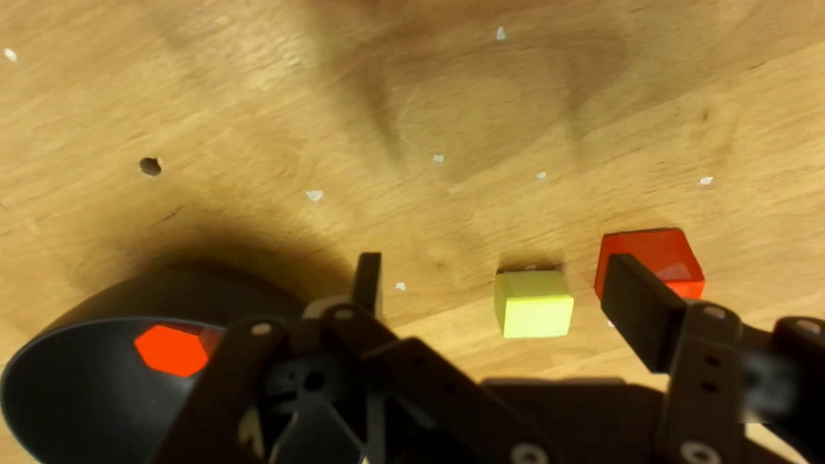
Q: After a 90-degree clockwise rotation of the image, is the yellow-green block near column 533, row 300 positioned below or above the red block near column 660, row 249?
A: Above
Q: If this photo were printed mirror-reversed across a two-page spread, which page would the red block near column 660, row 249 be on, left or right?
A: Left
